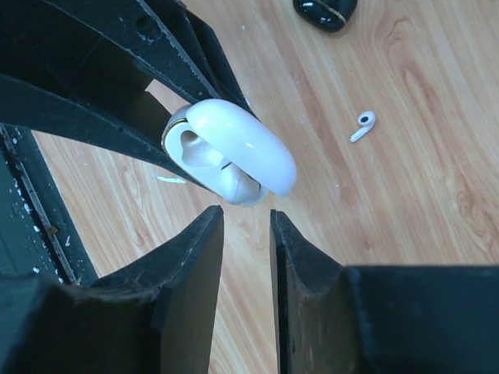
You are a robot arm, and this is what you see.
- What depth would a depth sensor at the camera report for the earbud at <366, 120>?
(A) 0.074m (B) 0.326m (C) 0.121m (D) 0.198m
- (B)
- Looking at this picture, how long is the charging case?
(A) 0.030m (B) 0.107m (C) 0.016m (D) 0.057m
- (D)
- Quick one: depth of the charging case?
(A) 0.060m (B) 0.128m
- (B)
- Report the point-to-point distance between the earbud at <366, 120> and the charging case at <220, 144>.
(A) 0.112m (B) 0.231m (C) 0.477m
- (B)
